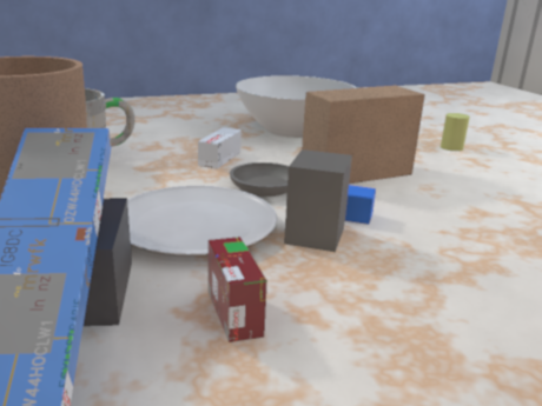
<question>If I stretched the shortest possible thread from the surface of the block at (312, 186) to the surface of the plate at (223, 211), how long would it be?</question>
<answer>about 1.0 centimeters</answer>
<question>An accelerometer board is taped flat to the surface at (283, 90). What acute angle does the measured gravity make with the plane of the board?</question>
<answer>about 30 degrees</answer>
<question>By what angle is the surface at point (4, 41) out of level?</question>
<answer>about 90 degrees</answer>
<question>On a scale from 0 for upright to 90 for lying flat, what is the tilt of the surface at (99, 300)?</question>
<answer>about 0 degrees</answer>
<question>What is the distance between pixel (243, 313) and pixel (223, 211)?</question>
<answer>about 18.7 centimeters</answer>
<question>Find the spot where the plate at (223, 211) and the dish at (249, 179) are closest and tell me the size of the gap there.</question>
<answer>about 0.8 centimeters</answer>
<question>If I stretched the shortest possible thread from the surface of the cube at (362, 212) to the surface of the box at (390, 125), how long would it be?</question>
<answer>about 5.7 centimeters</answer>
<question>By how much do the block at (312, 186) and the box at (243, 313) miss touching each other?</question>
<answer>about 7.8 centimeters</answer>
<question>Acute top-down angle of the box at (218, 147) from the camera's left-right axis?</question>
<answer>about 70 degrees</answer>
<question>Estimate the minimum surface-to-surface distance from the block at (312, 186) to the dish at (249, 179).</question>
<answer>about 4.8 centimeters</answer>
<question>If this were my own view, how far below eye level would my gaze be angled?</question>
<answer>about 23 degrees</answer>
